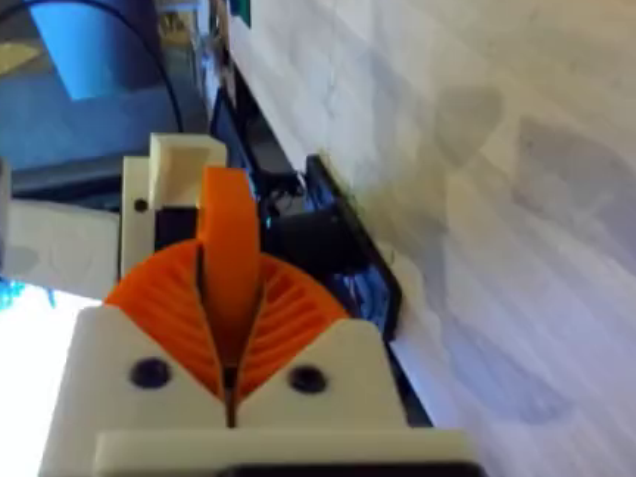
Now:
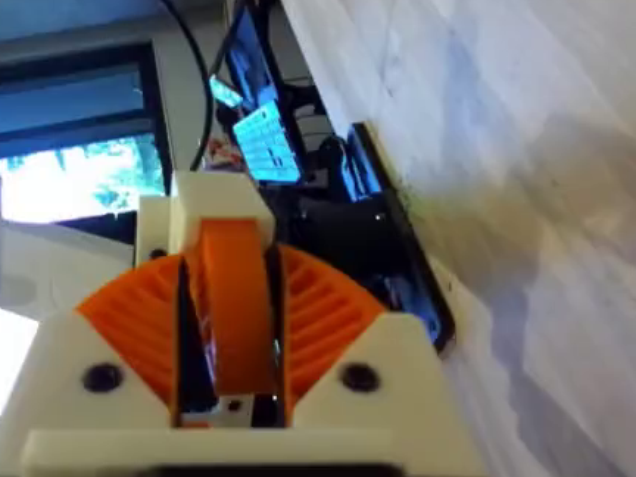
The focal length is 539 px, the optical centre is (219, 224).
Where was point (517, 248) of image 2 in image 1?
[430, 190]
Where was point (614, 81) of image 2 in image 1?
[460, 27]
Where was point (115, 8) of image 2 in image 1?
[108, 142]
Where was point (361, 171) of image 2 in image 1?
[318, 193]
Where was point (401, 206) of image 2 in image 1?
[350, 208]
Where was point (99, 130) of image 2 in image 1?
hidden
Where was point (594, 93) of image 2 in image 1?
[451, 42]
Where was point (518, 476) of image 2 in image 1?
[466, 407]
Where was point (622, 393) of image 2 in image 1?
[511, 263]
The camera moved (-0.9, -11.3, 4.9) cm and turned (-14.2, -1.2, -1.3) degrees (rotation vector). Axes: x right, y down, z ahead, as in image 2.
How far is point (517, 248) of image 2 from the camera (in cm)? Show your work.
Same point in image 1: (430, 190)
Lens distortion: small
Corrected for the turn = (430, 190) rotated by (14.2, 1.2, 1.3) degrees = (456, 55)
Shift in y = 55 - 248 = -193 px
Pixels from centre = 55 - 224 = -169 px
Depth = (focal length * move down - pixels from centre * move ahead) / shift = (539 * (-11.3) - (-169) * 4.9) / (-193) = (-6090.7 - (-828.1)) / (-193) = -5262.6 / (-193) = 27.3 cm
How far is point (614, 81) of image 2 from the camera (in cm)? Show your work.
Same point in image 1: (460, 27)
Lens distortion: small
Corrected for the turn = (460, 27) rotated by (14.2, 1.2, 1.3) degrees = (514, -140)
Shift in y = -140 - 81 = -221 px
Pixels from centre = -140 - 224 = -364 px
Depth = (focal length * move down - pixels from centre * move ahead) / shift = (539 * (-11.3) - (-364) * 4.9) / (-221) = (-6090.7 - (-1783.6)) / (-221) = -4307.1 / (-221) = 19.5 cm
